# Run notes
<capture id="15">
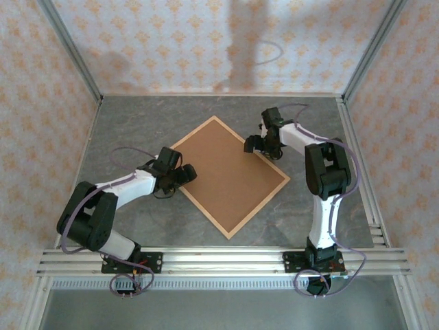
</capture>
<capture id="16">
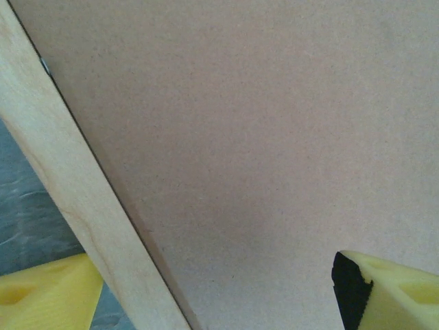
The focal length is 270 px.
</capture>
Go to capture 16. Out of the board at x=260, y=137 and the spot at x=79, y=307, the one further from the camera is the board at x=260, y=137.
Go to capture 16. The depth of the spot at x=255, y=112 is 0.118 meters.
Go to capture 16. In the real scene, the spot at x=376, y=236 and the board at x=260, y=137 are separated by 0.099 meters, point to point.
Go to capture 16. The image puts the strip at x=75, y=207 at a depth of 0.082 meters.
